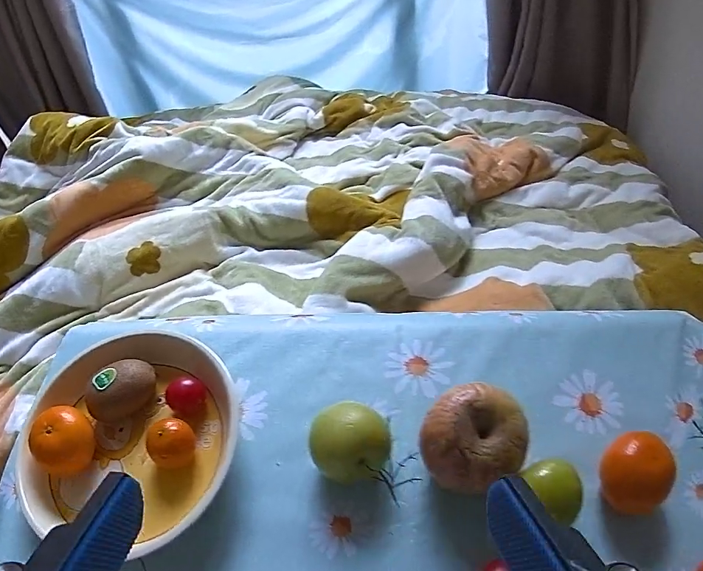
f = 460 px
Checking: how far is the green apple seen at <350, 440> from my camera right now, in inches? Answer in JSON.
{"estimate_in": 11}

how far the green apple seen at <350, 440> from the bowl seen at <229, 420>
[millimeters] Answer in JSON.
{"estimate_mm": 88}

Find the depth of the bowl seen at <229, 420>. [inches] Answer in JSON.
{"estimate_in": 12}

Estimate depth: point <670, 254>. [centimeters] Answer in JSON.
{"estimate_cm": 61}

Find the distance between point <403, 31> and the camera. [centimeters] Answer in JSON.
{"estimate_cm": 131}

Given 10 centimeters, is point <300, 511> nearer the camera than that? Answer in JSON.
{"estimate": false}

